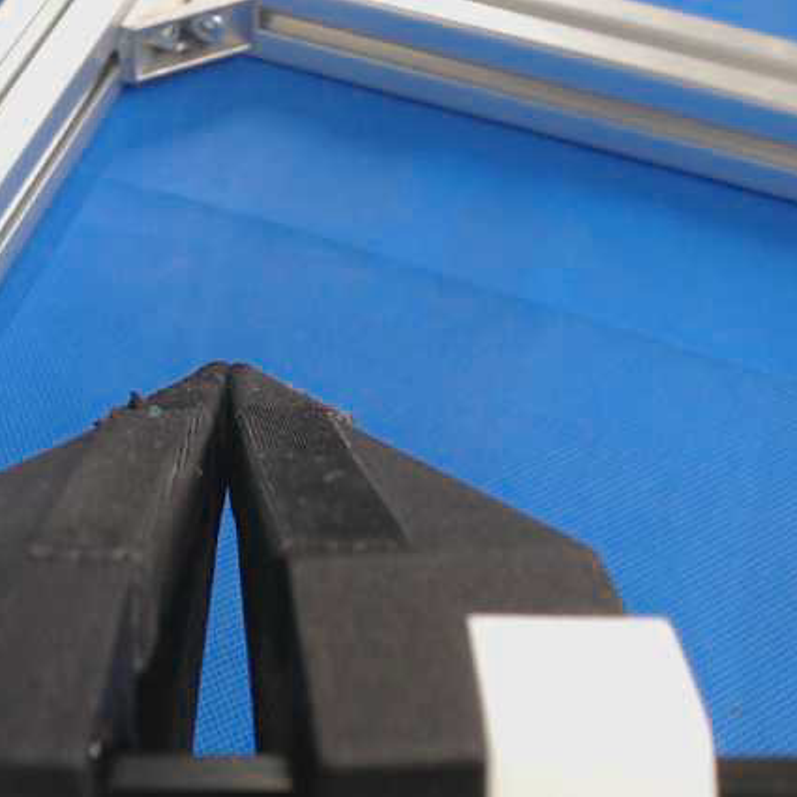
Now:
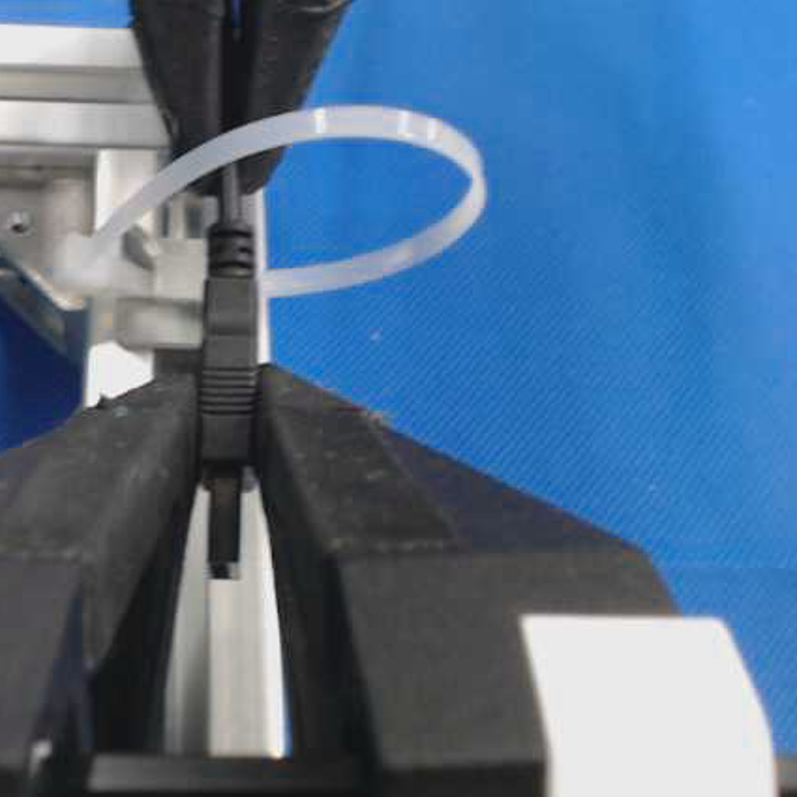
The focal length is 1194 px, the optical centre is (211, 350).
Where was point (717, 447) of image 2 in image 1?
out of view
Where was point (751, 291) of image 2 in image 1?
out of view
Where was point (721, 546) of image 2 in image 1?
out of view
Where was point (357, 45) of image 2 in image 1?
out of view
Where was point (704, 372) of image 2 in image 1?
out of view
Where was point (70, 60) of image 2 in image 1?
out of view
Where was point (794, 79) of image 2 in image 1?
out of view
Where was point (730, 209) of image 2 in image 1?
out of view
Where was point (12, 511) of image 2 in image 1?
on the gripper
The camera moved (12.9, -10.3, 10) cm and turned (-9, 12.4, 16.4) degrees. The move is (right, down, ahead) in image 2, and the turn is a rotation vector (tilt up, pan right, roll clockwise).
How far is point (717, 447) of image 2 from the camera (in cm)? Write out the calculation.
Match in image 1: out of view, so can't triangulate
Depth by eye ≈ 22.4 cm
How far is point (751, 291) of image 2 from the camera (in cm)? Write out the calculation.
Match in image 1: out of view, so can't triangulate
Depth by eye ≈ 24.2 cm
